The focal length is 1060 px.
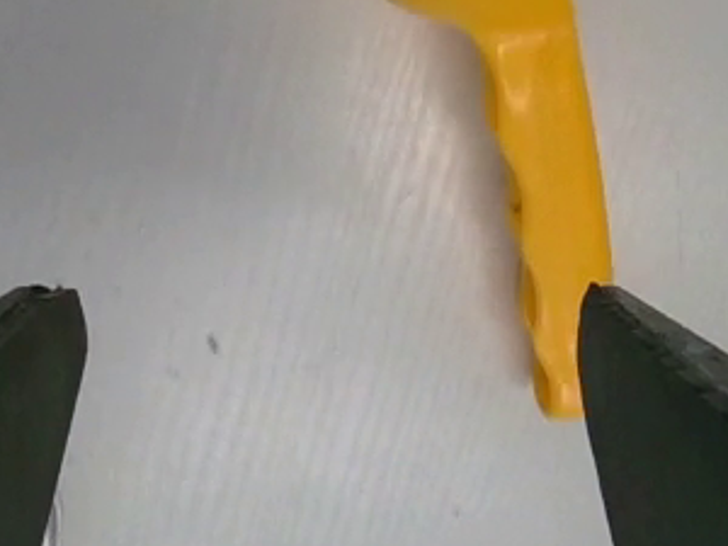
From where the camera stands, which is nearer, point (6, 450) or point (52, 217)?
point (6, 450)

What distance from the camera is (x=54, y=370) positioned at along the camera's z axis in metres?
0.139

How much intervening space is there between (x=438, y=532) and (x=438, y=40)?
0.478ft

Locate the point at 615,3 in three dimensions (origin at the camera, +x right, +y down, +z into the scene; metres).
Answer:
(0.067, -0.072, 0.280)

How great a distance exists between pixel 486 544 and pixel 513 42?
0.523 feet

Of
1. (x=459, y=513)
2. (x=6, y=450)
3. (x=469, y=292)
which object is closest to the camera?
(x=6, y=450)

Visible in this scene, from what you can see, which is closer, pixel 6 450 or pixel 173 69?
pixel 6 450

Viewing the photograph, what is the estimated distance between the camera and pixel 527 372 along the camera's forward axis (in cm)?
31.0

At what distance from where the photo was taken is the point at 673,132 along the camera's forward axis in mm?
295

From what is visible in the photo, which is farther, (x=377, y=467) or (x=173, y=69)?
(x=377, y=467)

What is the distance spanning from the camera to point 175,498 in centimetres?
30.4

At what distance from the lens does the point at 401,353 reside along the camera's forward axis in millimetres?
301

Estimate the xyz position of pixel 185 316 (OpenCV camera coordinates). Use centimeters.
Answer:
(-4.9, 1.2, 28.8)

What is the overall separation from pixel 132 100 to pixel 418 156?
0.253ft

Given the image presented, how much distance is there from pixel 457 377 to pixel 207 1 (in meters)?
0.127

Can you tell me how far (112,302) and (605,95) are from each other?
5.71 inches

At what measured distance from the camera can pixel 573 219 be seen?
26.7 cm

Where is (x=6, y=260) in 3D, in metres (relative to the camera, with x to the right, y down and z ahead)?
(-0.094, -0.003, 0.275)

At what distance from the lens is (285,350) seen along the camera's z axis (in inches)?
11.63

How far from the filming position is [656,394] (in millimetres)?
114

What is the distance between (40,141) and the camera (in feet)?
0.874

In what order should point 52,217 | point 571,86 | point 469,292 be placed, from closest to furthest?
point 571,86 < point 52,217 < point 469,292

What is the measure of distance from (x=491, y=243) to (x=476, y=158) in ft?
0.081
